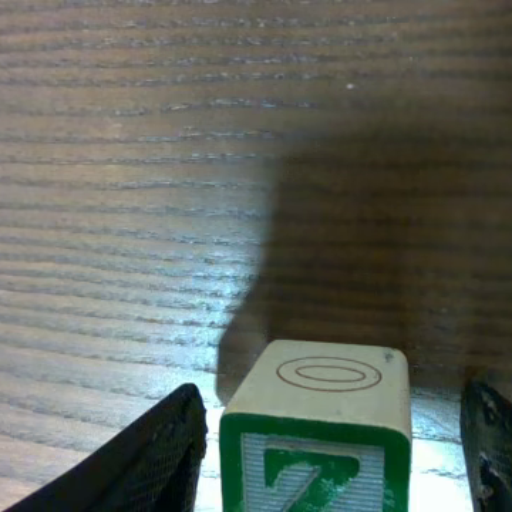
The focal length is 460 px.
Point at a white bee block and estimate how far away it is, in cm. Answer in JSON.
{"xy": [317, 414], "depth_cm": 7.1}
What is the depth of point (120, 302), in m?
0.105
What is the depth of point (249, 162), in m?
0.095
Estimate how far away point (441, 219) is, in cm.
9.1
